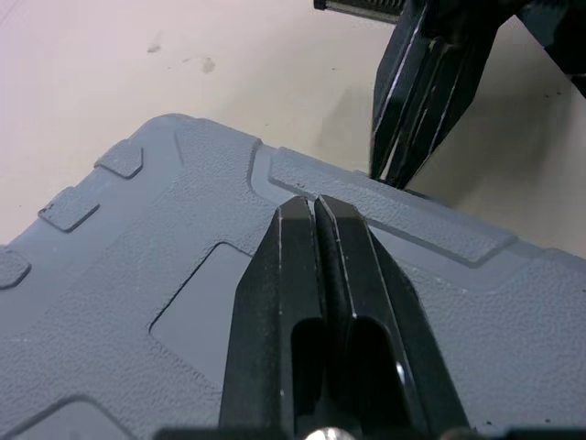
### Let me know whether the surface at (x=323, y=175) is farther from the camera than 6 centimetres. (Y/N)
Y.

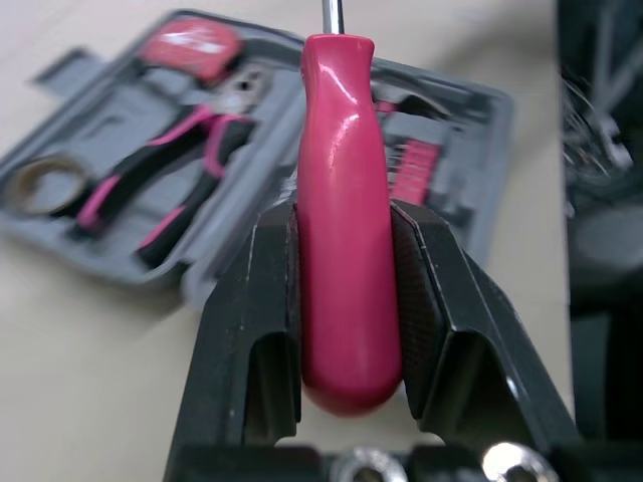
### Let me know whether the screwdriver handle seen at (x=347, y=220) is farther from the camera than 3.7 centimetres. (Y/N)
Y.

